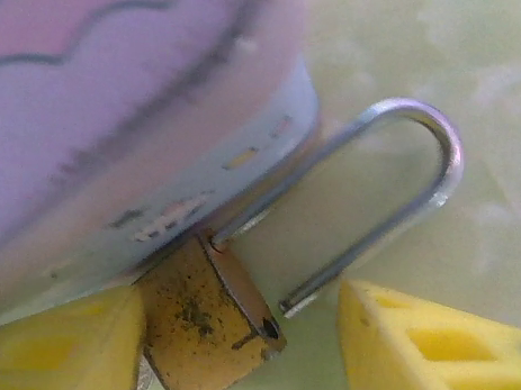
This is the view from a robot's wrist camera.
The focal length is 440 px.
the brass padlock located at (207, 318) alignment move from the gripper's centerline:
Left by 7 millimeters / down by 0 millimeters.
